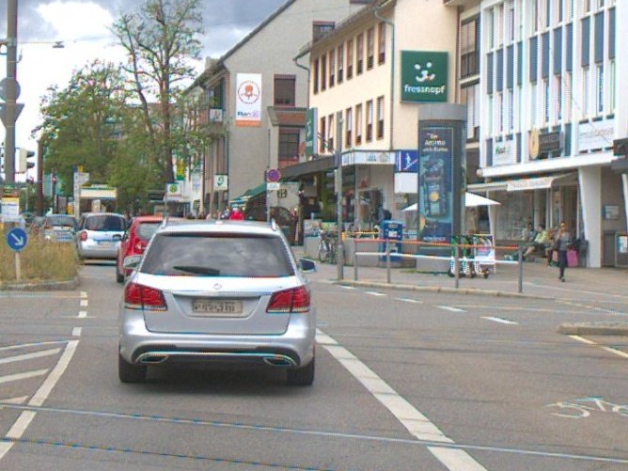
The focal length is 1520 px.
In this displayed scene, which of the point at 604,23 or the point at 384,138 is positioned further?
the point at 384,138

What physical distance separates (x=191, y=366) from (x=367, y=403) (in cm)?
157

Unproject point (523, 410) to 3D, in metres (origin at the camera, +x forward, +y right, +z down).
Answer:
(12.99, 1.77, 1.42)

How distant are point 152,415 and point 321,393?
2182 mm

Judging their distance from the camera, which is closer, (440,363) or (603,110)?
(440,363)

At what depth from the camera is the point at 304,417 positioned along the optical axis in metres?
12.3

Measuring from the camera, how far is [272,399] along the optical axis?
1349 centimetres

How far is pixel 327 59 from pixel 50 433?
2566 inches

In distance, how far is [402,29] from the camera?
62170 mm

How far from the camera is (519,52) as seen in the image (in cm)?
5543

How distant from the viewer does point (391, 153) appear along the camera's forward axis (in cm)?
5916

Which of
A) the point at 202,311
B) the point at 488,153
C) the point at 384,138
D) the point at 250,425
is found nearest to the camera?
the point at 250,425

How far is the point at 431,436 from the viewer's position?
11.4m

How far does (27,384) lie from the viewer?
46.3 ft

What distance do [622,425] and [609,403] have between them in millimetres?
1302

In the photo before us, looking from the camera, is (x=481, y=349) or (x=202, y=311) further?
(x=481, y=349)

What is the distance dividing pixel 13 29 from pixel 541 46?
22019mm

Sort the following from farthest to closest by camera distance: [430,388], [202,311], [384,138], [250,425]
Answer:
[384,138] > [430,388] > [202,311] > [250,425]

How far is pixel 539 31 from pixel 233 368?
137 ft

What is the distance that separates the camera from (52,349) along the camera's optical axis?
1760cm

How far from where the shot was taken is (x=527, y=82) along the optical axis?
54.2m

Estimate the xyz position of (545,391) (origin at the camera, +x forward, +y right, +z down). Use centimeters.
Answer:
(1423, 215, 138)

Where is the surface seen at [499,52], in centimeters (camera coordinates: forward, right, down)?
(5742, 700, -657)
